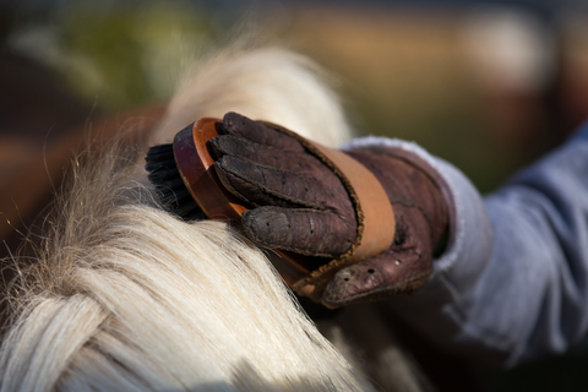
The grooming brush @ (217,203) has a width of 8.6 cm.
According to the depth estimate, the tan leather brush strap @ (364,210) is 39.3 cm from the camera.
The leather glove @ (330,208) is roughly 10.1 cm across.
